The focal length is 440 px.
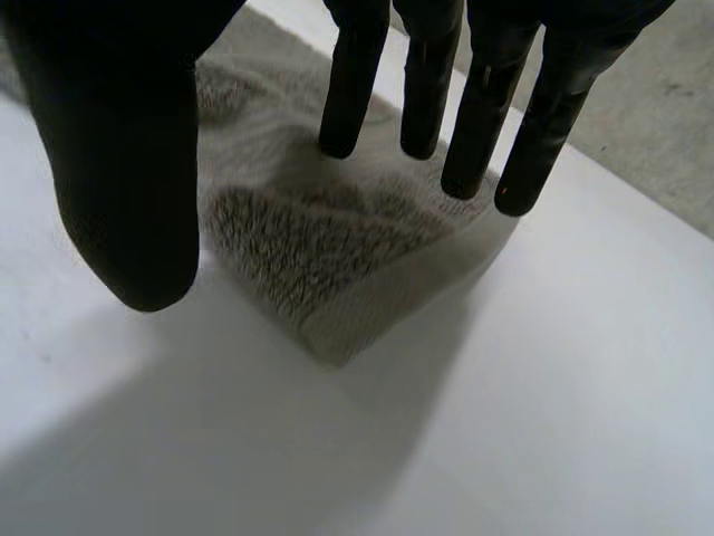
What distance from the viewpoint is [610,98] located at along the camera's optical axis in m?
0.529

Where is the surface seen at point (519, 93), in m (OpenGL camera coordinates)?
(0.218, 0.224, -0.573)

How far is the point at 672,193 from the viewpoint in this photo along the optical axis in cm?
53.7

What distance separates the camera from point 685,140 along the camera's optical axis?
50.9 cm

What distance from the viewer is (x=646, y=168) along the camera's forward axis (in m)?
0.539

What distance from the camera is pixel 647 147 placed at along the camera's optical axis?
53.0 cm

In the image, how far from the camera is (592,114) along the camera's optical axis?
544mm

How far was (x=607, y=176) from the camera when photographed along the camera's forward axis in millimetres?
524

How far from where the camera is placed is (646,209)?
1.598 ft

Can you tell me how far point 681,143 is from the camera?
1.683ft
